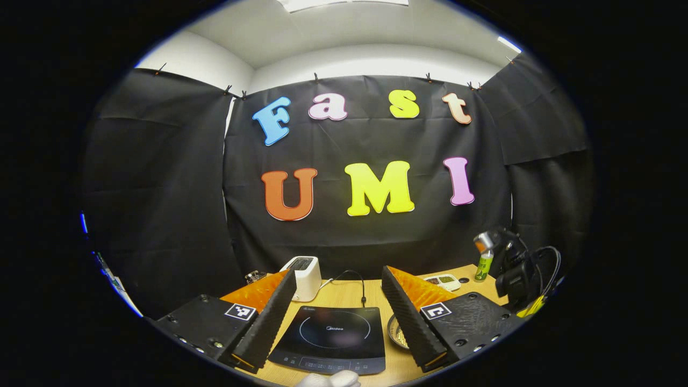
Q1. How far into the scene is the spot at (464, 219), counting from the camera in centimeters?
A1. 75.4 centimeters.

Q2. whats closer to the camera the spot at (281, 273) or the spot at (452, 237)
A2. The spot at (281, 273).

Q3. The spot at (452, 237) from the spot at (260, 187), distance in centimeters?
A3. 106.3 centimeters.

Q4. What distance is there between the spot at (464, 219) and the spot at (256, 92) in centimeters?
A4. 160.4 centimeters.

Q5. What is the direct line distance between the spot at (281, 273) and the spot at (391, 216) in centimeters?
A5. 73.6 centimeters.

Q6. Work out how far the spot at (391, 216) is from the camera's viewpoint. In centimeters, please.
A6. 80.6 centimeters.

